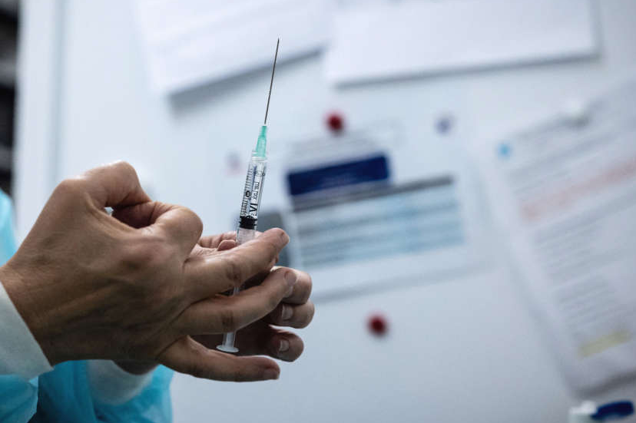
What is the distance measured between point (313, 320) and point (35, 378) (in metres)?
0.67

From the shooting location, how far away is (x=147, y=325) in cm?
54

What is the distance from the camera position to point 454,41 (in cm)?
119

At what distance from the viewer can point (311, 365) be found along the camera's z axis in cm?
119

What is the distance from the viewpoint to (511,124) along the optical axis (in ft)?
3.87

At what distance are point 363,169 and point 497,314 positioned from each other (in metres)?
0.33

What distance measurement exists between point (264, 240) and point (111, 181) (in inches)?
5.5

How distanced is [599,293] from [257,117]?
25.0 inches

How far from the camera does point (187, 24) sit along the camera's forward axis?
1237mm

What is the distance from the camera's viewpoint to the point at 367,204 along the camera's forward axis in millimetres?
1190

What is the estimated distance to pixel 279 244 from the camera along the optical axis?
0.62 metres

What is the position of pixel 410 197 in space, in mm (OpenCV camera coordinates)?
(154, -23, 1185)

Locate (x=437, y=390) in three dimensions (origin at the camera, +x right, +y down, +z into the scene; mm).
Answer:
(197, 297, 1170)

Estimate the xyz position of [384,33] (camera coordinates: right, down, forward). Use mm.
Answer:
(112, -304, 1201)

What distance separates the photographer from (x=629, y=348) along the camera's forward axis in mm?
1126

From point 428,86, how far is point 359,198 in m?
0.22

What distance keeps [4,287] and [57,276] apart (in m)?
0.05

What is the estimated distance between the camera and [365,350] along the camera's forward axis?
119 cm
